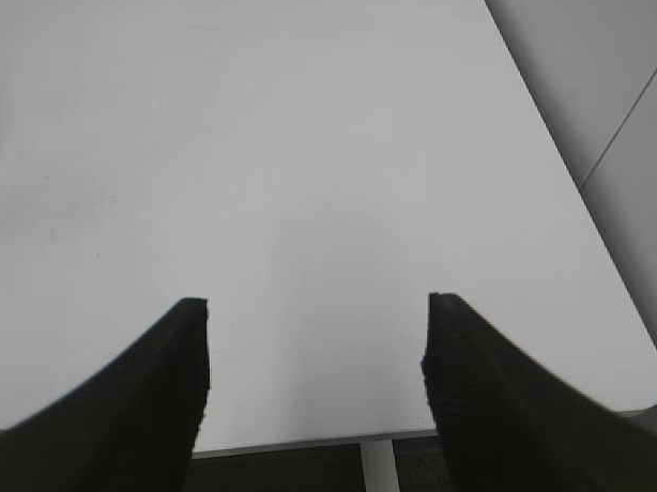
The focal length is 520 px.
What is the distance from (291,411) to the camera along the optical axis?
346 mm

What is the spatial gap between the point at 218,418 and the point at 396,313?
0.14 m

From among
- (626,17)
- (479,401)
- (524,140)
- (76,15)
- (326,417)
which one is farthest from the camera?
(76,15)

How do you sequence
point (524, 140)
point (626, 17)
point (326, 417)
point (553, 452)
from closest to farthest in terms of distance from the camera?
point (553, 452), point (326, 417), point (626, 17), point (524, 140)

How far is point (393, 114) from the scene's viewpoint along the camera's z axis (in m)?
0.50

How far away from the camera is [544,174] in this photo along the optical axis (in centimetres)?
46.4

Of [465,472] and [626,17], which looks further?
[626,17]

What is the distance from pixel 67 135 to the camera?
1.544ft

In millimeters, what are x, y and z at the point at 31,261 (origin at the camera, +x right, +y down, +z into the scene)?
(-224, 11, 399)

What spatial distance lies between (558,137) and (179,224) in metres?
0.37

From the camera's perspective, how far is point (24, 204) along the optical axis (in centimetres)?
42.7

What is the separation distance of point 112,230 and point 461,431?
1.235 feet

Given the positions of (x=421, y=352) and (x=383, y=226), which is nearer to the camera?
(x=421, y=352)

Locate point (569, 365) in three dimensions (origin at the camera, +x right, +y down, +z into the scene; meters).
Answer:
(0.167, 0.082, 0.370)

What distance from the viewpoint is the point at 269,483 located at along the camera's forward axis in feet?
3.37

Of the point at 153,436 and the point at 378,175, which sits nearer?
the point at 153,436

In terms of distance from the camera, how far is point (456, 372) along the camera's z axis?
0.10m

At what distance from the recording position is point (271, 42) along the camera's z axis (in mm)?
555

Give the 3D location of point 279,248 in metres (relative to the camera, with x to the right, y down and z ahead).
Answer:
(-0.038, 0.002, 0.413)

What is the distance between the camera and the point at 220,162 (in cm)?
46.0

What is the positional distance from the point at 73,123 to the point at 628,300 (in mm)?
489

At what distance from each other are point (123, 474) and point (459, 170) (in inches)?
16.87

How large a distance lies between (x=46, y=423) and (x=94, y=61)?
53.8cm
